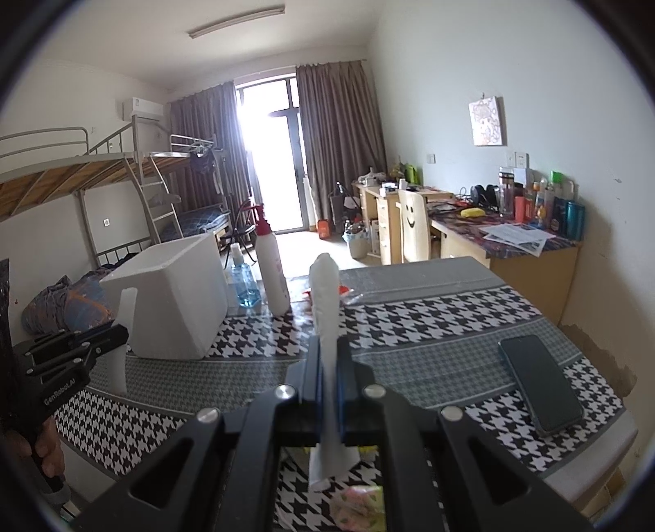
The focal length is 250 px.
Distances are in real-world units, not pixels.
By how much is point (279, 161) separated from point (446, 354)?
3943 mm

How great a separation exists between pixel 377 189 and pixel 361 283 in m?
1.992

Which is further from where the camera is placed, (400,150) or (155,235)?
(400,150)

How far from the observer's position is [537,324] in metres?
0.308

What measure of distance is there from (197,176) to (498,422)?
14.346 feet

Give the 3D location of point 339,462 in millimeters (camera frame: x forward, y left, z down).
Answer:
(88, -5, 80)

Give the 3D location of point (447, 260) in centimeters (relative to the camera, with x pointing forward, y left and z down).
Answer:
(58.5, -30.3, -4.5)

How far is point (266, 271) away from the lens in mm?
415

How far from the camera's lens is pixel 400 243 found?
6.244 ft

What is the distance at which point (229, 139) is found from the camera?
126.60 inches

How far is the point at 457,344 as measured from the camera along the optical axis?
12.60 inches

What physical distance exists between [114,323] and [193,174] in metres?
4.198

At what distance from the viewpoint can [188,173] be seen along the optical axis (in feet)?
11.140

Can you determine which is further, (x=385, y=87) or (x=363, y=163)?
(x=363, y=163)

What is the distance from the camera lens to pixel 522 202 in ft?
2.696

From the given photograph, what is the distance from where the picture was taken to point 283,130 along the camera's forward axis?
3.407 m

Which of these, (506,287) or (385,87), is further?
(385,87)

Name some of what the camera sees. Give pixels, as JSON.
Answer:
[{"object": "crinkled white foam wrap", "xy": [325, 303]}, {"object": "black phone", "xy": [540, 382]}]
